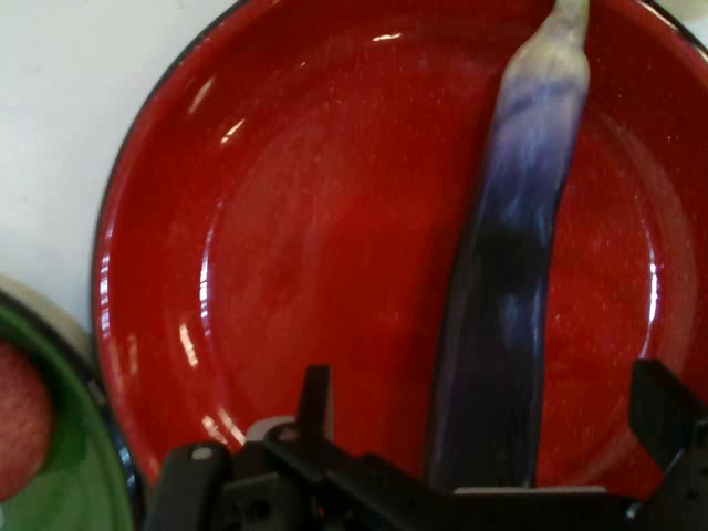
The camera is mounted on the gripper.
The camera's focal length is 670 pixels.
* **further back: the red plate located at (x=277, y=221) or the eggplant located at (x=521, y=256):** red plate
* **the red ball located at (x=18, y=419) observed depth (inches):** 10.1
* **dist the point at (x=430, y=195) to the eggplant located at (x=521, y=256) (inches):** 2.0
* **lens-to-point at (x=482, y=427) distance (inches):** 9.1
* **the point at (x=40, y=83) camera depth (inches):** 11.6
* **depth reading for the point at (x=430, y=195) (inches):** 10.6
